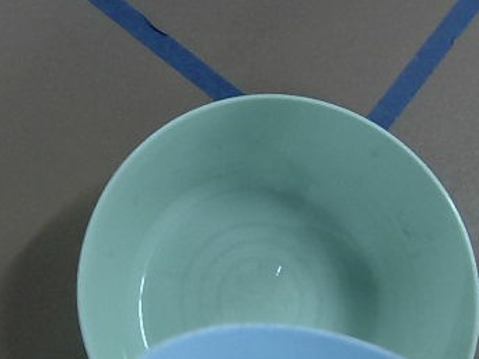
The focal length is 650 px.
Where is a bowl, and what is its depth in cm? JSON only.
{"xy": [265, 209], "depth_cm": 23.6}
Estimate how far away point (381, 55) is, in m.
0.27
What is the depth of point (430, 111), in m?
0.26
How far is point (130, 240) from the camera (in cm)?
21.5
